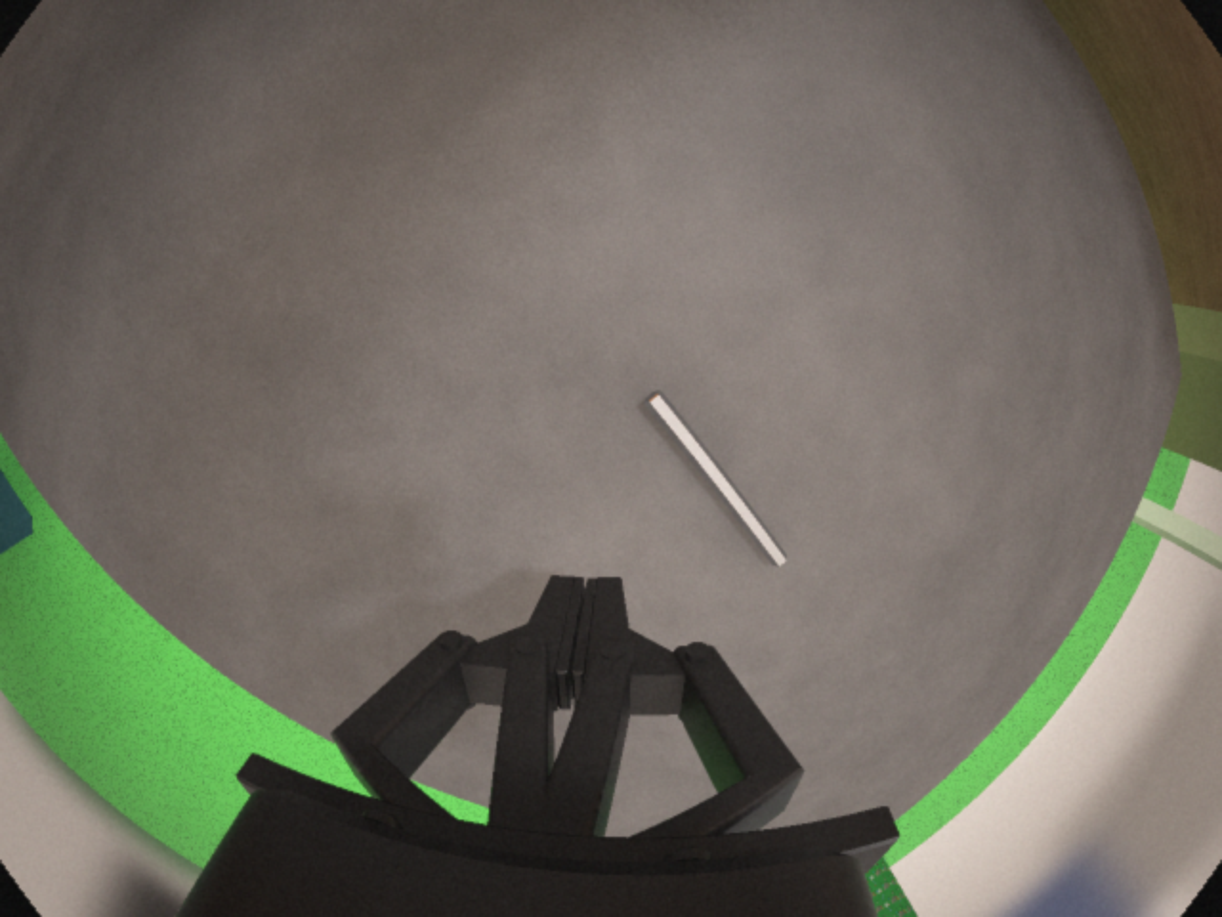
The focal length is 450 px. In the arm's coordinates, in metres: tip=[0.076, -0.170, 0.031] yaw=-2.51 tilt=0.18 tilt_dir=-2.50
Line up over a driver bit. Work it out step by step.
Driver bit: pixel (715, 474)
Spot straight below the gripper: (578, 541)
Offset right in the image ≈ 0.039 m
Offset up in the image ≈ 0.021 m
Image right, in the arm's axes = (cos(yaw), sin(yaw)) = (cos(-2.51), sin(-2.51)) = (-0.807, -0.590)
Image up, in the arm's axes = (-sin(yaw), cos(yaw)) = (0.590, -0.807)
Move = offset right × image right + offset up × image up = 0.039 × (-0.807, -0.590) + 0.021 × (0.590, -0.807) = (-0.019, -0.040) m
Target = tip + move = (0.076, -0.170) + (-0.019, -0.040) = (0.057, -0.210) m
Distance to move = √((-0.019)² + (-0.040)²) = 0.044 m
Lined up before the move (within 0.02 m)? 0.044 ≥ 0.02, so no
